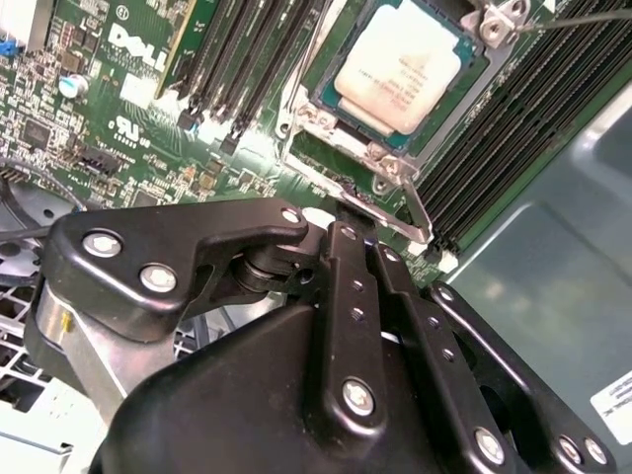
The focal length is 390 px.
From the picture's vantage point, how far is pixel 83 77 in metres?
0.17

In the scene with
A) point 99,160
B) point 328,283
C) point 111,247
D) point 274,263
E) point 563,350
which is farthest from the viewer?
point 99,160

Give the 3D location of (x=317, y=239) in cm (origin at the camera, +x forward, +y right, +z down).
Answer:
(12.7, 0.1, 0.1)

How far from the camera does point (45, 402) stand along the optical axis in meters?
0.19

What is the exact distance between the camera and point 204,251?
0.285ft

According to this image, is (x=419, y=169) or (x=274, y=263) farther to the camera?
(x=419, y=169)

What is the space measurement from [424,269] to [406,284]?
0.12 m

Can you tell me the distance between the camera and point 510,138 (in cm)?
18.4

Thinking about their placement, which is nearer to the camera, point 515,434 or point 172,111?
point 515,434

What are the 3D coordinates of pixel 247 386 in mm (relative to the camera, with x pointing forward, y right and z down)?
(62, -11, 24)

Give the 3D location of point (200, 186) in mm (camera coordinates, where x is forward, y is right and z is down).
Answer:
(202, -58, -25)

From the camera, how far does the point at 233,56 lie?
0.17 m

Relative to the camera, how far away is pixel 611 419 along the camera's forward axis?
11.9 centimetres

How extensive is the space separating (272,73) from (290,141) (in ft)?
0.10

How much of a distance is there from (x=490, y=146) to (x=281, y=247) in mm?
127

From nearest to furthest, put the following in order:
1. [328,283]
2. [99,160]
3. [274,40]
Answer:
[328,283]
[274,40]
[99,160]

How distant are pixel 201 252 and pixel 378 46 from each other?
12.0 cm

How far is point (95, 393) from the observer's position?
0.224 ft

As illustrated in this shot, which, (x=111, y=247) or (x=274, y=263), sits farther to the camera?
(x=274, y=263)

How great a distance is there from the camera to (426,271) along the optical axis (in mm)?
227

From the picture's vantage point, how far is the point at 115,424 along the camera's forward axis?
0.05 metres

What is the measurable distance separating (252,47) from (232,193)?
71 millimetres

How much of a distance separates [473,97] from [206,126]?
0.12m
